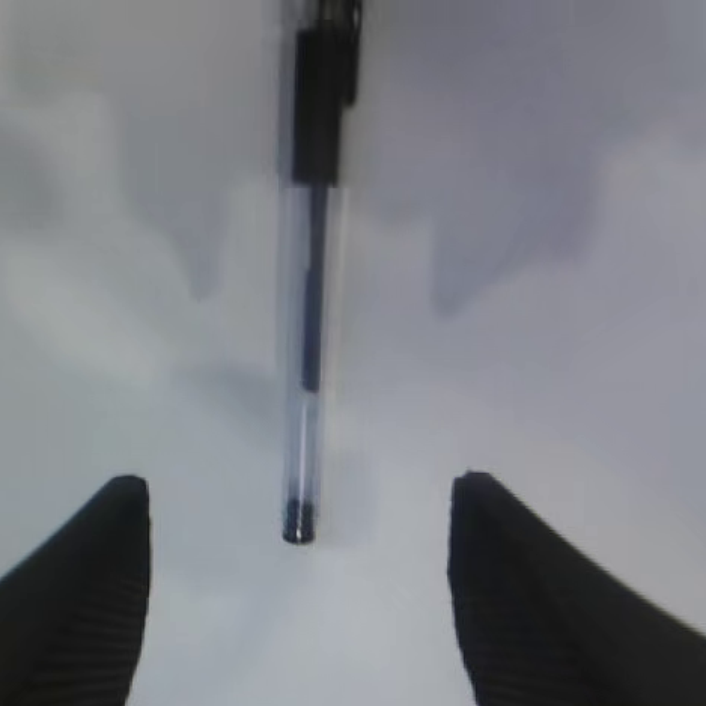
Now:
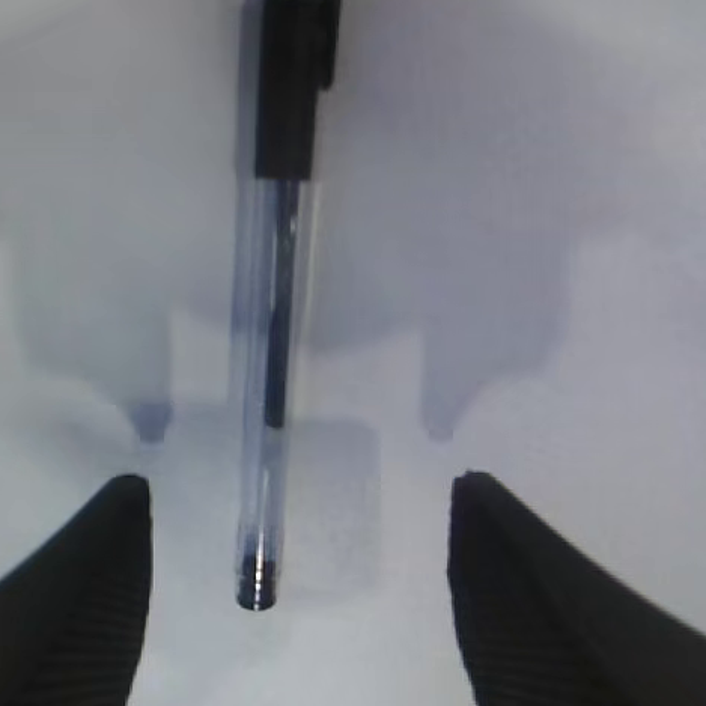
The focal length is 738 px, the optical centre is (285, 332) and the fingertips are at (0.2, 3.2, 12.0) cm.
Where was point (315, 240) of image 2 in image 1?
[345, 237]
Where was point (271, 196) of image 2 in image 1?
[305, 199]
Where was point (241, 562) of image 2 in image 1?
[286, 505]
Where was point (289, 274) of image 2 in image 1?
[321, 260]
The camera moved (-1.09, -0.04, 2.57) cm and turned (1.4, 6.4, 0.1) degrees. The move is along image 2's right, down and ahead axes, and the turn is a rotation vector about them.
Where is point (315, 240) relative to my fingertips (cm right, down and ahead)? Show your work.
Same point in image 1: (345, 237)
Lens distortion: small
Corrected for the turn = (345, 237) rotated by (-1.4, -6.4, -0.1) degrees = (262, 256)
Parallax in x = 262 - 315 = -53 px
Pixels from centre = 262 - 285 = -23 px
Depth = (focal length × move right - pixels from centre × move ahead) / parallax = (738 × (-1.09) - (-23) × 2.57) / (-53) = (-804.42 - (-59.11)) / (-53) = -745.31 / (-53) = 14.1 cm
Right of the camera = (x - centre x) × depth / focal length = (315 - 285) × 14.1 / 738 = 0.6 cm
Down from the camera = (y - centre y) × depth / focal length = (240 - 332) × 14.1 / 738 = -1.8 cm
From the fingertips = (right, down, depth) - fingertips = (0.6, -1.8, 14.1) - (0.2, 3.2, 12.0) = (0.4, -5.0, 2.1) cm
Between the fingers? no
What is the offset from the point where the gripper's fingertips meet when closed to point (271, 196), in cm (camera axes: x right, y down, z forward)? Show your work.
Same point in image 1: (305, 199)
Lens distortion: small
Corrected for the turn = (305, 199) rotated by (-1.4, -6.4, -0.1) degrees = (222, 217)
Parallax in x = 222 - 271 = -49 px
Pixels from centre = 222 - 285 = -63 px
Depth = (focal length × move right - pixels from centre × move ahead) / parallax = (738 × (-1.09) - (-63) × 2.57) / (-49) = (-804.42 - (-161.91)) / (-49) = -642.51 / (-49) = 13.1 cm
Right of the camera = (x - centre x) × depth / focal length = (271 - 285) × 13.1 / 738 = -0.2 cm
Down from the camera = (y - centre y) × depth / focal length = (196 - 332) × 13.1 / 738 = -2.4 cm
From the fingertips = (right, down, depth) - fingertips = (-0.2, -2.4, 13.1) - (0.2, 3.2, 12.0) = (-0.4, -5.6, 1.1) cm
Between the fingers? no
